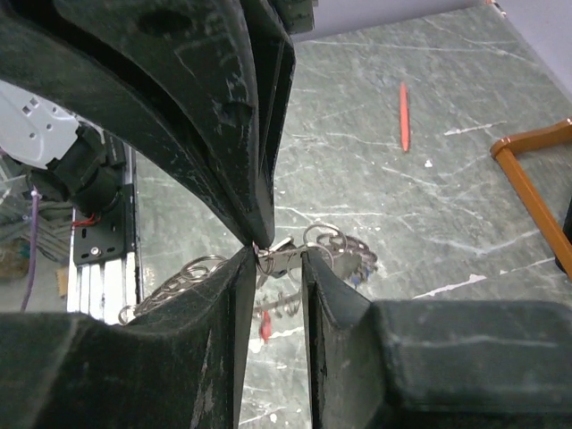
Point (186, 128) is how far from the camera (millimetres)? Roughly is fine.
about 98 mm

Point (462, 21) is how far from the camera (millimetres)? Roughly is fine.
about 667 mm

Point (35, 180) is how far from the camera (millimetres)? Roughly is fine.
about 391 mm

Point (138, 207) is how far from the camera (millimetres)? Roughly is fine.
about 514 mm

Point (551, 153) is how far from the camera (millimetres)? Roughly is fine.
about 522 mm

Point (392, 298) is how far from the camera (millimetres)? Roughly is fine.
about 438 mm

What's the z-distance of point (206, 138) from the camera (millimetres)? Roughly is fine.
about 95 mm

